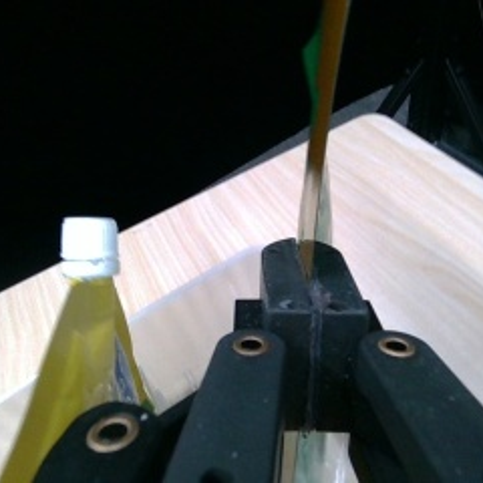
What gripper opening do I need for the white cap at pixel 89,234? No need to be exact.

2 cm

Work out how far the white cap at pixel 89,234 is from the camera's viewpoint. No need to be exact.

16 cm

